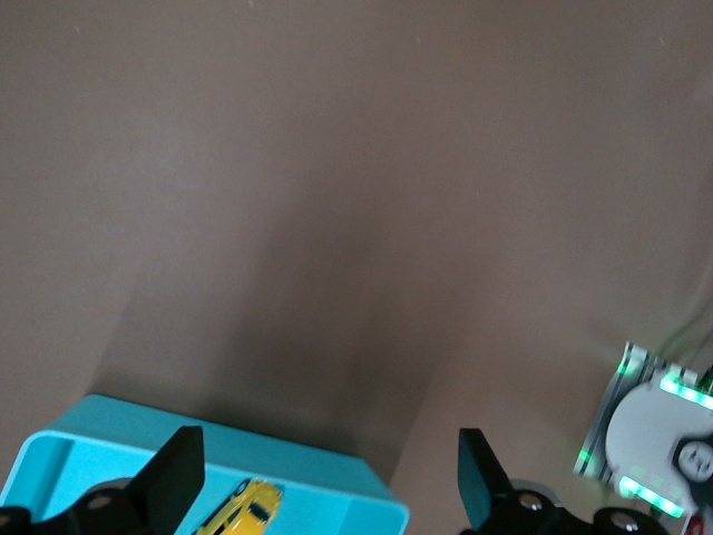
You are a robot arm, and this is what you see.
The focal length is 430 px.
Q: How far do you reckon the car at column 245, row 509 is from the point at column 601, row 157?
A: Around 571 millimeters
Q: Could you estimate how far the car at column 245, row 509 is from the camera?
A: Around 415 millimeters
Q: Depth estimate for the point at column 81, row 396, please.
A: Around 385 millimeters
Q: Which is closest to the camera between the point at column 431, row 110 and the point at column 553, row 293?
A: The point at column 431, row 110
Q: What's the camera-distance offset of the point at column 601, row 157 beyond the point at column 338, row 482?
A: Around 167 millimeters
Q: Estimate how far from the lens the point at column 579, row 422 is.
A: Around 572 millimeters
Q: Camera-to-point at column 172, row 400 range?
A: Around 411 millimeters
